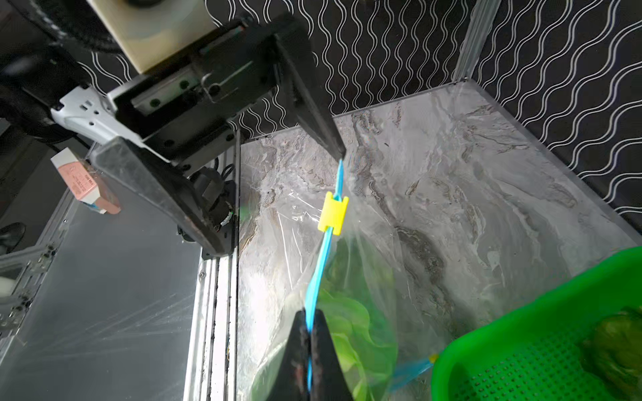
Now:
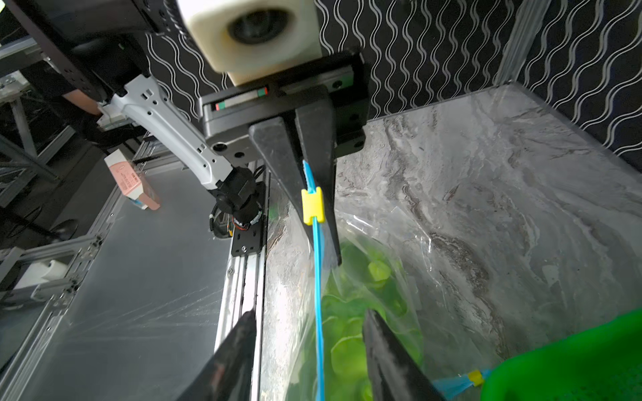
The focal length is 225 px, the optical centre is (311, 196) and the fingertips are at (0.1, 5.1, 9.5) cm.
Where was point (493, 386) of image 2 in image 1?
[445, 361]
